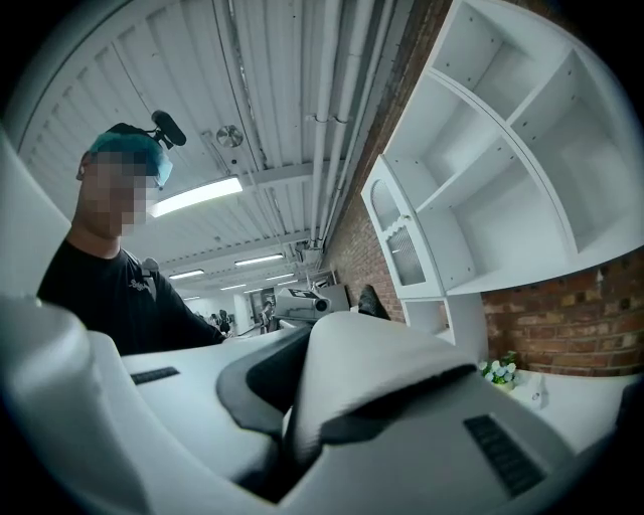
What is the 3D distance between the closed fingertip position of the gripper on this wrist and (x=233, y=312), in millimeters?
4130

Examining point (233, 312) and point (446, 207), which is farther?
point (233, 312)

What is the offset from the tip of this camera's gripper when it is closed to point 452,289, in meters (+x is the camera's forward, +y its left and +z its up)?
(0.315, -0.462, -0.067)

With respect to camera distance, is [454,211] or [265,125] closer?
[454,211]

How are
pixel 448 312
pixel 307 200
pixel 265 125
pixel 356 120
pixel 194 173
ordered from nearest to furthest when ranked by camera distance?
1. pixel 448 312
2. pixel 356 120
3. pixel 265 125
4. pixel 194 173
5. pixel 307 200

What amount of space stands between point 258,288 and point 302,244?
1.507m

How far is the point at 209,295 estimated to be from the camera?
343.8 cm

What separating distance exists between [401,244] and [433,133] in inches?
21.24

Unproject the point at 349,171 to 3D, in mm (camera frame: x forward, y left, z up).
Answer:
(1578, -333, 936)

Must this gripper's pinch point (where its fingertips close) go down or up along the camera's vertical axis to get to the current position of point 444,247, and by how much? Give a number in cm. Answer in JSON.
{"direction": "up", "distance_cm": 7.8}

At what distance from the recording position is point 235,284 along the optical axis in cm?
357.7

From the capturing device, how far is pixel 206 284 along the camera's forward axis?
3.489m

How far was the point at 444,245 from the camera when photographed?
0.488m

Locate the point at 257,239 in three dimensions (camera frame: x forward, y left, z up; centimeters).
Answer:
(334.2, 144.7, 33.4)

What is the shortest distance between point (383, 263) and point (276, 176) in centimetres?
152.0

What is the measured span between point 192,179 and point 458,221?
2428 mm

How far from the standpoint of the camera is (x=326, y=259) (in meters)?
3.710

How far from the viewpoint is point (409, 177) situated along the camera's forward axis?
57.7 cm

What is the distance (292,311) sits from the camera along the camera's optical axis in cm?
23.0

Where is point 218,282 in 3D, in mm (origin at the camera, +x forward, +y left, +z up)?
(3547, 2661, -730)

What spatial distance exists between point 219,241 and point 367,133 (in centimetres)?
331.5

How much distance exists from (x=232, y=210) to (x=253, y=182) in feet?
3.218

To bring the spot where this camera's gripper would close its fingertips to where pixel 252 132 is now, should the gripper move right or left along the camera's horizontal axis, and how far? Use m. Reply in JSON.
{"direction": "left", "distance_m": 0.654}

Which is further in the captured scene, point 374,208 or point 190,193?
point 190,193

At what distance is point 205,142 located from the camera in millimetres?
1069

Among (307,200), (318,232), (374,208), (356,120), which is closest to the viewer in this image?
(374,208)

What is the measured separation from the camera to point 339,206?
2.236 m
